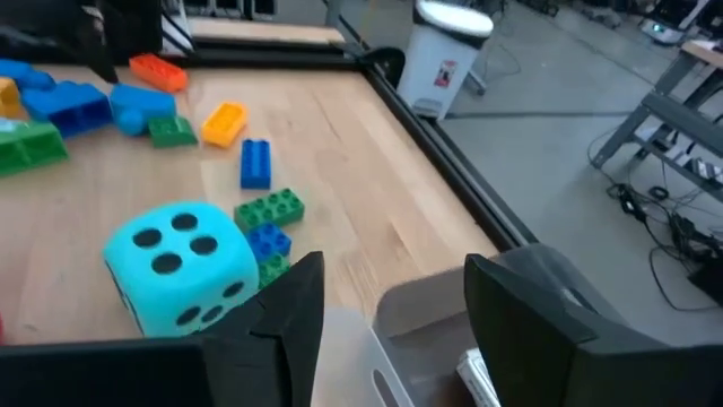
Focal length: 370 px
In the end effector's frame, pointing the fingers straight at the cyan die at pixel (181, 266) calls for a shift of 12.7 centimeters left and 6.2 centimeters down.
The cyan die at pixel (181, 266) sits 17.7 centimeters from the gripper's fingertips.
